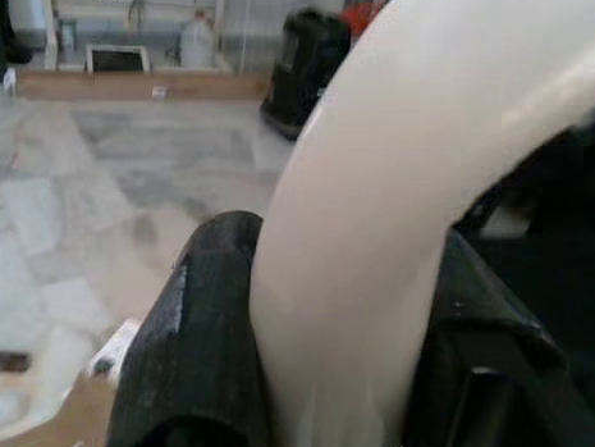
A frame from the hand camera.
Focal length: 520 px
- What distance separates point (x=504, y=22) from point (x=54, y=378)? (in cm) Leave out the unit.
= 106.5
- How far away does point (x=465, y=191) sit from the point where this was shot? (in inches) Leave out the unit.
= 3.3
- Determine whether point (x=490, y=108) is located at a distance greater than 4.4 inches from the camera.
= No
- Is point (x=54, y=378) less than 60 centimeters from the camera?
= No
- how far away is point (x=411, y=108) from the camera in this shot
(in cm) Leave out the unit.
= 8.2
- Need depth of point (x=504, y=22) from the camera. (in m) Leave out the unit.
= 0.077
